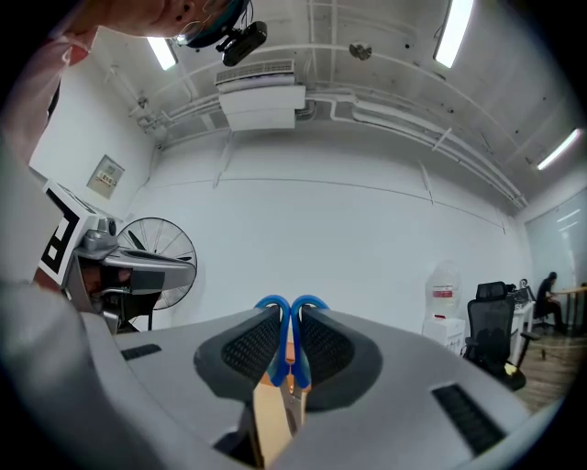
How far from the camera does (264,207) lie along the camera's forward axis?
1241 mm

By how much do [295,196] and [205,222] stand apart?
0.914 metres

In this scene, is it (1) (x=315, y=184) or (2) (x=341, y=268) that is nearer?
(2) (x=341, y=268)

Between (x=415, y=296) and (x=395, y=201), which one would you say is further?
(x=395, y=201)

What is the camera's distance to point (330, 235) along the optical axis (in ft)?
3.665

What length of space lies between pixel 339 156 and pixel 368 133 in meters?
0.767

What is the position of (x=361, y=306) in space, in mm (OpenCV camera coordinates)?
(516, 528, 923)

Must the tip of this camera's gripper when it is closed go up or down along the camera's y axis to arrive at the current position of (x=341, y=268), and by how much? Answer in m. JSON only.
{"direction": "down", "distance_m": 0.196}

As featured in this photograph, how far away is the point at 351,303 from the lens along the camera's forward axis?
3.072 ft

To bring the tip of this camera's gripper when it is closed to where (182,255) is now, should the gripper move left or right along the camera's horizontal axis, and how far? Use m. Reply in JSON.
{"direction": "left", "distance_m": 0.898}

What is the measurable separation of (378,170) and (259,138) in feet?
5.096

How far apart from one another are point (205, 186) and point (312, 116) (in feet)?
4.936

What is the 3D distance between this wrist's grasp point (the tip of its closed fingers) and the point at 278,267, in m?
0.983

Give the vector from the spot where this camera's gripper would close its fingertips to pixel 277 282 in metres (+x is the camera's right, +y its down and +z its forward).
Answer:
(-0.116, 0.299, 0.922)

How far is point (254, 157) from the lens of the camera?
148.3 centimetres

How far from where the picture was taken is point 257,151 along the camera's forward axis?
1.515 metres

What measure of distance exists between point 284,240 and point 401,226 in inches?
42.59

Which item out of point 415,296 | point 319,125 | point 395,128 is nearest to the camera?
point 415,296

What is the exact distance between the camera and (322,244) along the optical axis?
3.600ft

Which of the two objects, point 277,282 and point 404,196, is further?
point 404,196

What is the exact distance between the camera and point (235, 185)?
1.349m

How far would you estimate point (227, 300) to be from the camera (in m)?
1.002

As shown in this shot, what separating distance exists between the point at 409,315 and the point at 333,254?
0.845 m

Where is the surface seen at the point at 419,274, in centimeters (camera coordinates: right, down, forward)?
(110.8, 33.1, 94.8)

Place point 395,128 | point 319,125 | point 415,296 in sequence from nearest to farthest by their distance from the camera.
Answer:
point 415,296, point 395,128, point 319,125

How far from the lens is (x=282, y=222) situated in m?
1.182

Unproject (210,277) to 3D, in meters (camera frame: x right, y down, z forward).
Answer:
(-0.715, 0.356, 1.065)
